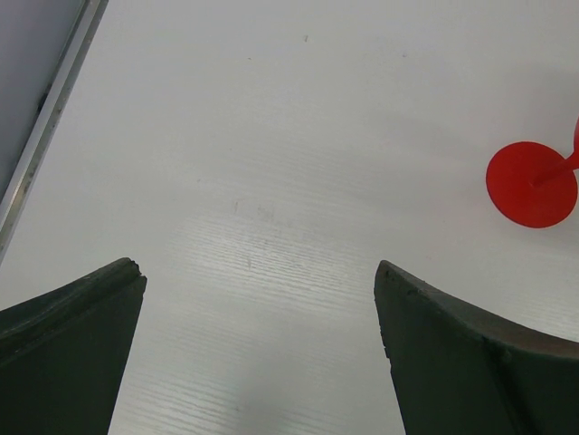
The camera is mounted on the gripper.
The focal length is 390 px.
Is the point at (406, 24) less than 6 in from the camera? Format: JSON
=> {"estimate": false}
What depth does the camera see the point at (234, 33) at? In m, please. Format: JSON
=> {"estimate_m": 0.364}
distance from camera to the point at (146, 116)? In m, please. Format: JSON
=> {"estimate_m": 0.342}
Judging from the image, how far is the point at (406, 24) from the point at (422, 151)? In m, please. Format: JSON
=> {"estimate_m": 0.127}
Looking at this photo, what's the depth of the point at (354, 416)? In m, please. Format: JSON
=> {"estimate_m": 0.289}
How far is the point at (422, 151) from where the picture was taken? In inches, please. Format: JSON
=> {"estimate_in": 13.4}
